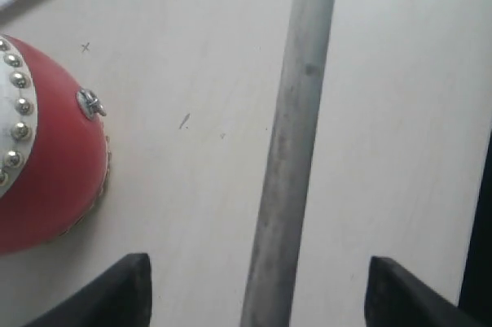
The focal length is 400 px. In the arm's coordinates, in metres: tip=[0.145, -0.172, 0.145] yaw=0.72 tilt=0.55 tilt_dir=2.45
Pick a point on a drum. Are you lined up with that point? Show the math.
Drum: at (53, 144)
Where the gripper would land: (283, 265)
Gap right in the picture ≈ -0.122 m
Gap up in the picture ≈ 0.067 m
Picture right, in the arm's axes = (cos(yaw), sin(yaw)) = (cos(0.72), sin(0.72)) = (0.752, 0.659)
Picture up, in the arm's axes = (-sin(yaw), cos(yaw)) = (-0.659, 0.752)
Move = gap right × picture right + gap up × picture up = -0.122 × (0.752, 0.659) + 0.067 × (-0.659, 0.752) = (-0.136, -0.030) m
Goal = tip + move = (0.145, -0.172) + (-0.136, -0.030) = (0.009, -0.202) m
Length of the move = √((-0.136)² + (-0.030)²) = 0.139 m
Lined up (within 0.02 m)? 0.139 ≥ 0.02, so no
